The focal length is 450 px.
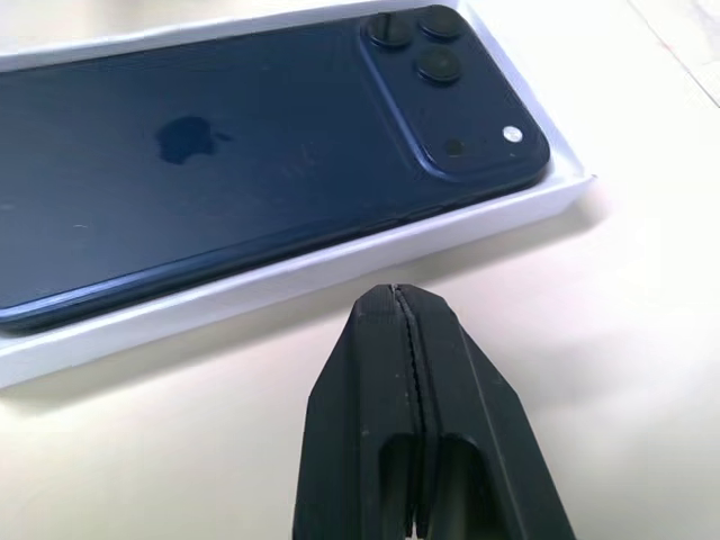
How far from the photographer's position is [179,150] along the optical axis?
0.128 meters

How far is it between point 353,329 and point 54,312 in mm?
78

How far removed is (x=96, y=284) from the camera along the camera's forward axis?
0.107 m

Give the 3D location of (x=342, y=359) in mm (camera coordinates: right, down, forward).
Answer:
(-2, 14, 70)

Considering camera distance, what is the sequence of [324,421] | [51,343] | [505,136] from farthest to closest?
[505,136] > [51,343] > [324,421]

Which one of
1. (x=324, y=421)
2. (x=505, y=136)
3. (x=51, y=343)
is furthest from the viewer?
(x=505, y=136)

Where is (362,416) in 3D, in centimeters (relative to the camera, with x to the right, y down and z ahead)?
(0.1, 1.9, 5.8)

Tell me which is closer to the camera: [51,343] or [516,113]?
[51,343]

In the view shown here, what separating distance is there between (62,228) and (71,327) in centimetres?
2.5

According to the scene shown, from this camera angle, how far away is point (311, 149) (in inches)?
5.25

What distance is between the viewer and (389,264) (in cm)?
13.4

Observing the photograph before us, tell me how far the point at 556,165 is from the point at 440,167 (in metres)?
0.047

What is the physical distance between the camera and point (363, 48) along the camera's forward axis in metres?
0.158

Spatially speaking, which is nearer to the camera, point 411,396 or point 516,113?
point 411,396

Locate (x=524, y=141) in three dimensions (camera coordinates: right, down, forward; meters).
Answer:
(0.057, -0.043, 0.147)

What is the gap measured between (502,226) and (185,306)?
4.07 inches

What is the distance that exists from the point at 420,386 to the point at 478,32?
0.171 m

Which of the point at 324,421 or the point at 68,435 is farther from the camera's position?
the point at 68,435

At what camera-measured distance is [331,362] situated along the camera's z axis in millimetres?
72

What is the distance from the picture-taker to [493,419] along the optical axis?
60 millimetres

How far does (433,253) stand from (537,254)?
37 millimetres

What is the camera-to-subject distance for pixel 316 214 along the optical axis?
0.123 meters

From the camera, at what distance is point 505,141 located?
5.76 inches
